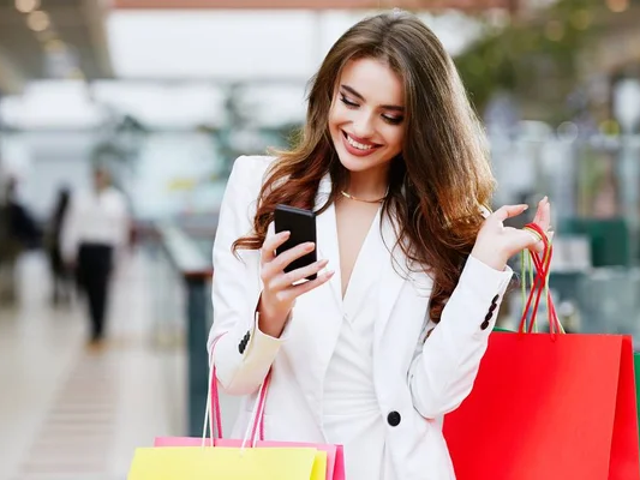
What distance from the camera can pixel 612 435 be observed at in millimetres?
1919

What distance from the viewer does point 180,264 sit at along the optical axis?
592cm

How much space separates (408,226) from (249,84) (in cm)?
1968

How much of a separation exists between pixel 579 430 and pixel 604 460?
0.20 ft

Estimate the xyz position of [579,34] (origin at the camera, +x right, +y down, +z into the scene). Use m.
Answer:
(2.66, -2.11, 12.60)

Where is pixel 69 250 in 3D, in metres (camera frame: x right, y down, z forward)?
(-2.56, 0.10, 12.52)

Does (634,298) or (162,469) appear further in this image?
(634,298)

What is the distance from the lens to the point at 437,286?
1.92 m

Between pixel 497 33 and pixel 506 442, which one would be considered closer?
pixel 506 442

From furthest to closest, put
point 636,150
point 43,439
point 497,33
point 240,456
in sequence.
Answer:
point 497,33 > point 636,150 > point 43,439 > point 240,456

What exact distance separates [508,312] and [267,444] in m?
3.28

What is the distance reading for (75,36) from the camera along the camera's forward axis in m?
19.2

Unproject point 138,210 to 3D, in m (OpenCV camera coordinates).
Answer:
(-3.71, -0.60, 25.19)

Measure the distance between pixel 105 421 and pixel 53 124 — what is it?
19850mm

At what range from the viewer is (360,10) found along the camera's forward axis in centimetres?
1244

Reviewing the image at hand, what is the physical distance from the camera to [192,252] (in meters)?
7.12

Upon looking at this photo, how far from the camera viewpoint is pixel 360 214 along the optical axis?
6.63ft

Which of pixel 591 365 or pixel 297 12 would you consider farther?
pixel 297 12

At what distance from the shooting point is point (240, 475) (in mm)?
1727

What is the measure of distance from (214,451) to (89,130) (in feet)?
84.5

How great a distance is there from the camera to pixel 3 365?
992 centimetres

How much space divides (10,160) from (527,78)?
17.3m

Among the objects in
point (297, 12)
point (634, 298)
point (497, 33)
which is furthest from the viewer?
point (297, 12)
